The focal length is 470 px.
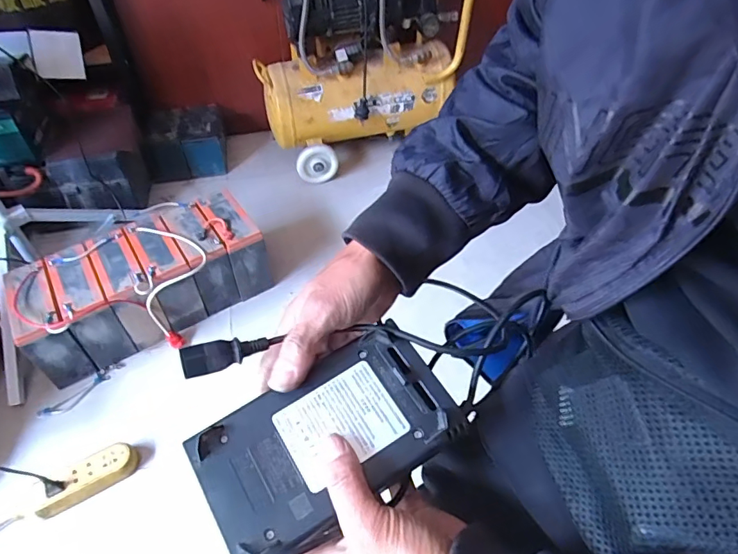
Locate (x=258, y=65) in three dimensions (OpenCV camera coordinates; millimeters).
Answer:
(-287, -544, 1199)

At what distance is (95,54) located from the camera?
1121 millimetres

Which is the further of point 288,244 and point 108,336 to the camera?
point 288,244

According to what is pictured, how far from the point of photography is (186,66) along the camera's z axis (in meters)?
1.303

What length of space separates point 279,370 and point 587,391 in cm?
19.5

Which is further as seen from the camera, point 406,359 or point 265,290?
point 265,290

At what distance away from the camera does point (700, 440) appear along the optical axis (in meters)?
0.255

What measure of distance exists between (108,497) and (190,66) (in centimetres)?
112.0

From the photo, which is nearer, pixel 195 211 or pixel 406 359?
pixel 406 359

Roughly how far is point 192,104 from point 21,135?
0.502m

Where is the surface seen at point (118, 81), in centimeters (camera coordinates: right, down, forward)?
(-65.4, -50.8, 117.9)

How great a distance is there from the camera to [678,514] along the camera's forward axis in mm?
255

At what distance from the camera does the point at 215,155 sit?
4.084 ft

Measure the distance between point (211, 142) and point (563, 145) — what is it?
3.737 feet

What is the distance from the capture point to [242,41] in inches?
51.87

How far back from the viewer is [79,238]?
112.0cm

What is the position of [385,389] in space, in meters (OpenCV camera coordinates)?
(0.011, 0.080, 0.340)

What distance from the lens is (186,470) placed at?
79.9 cm

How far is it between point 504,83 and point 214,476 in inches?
13.92

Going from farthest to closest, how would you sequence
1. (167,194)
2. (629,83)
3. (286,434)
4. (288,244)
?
(167,194) > (288,244) > (286,434) > (629,83)

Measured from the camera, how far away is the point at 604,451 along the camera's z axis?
0.932ft

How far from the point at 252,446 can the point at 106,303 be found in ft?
1.993

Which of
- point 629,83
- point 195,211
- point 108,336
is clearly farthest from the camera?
point 195,211
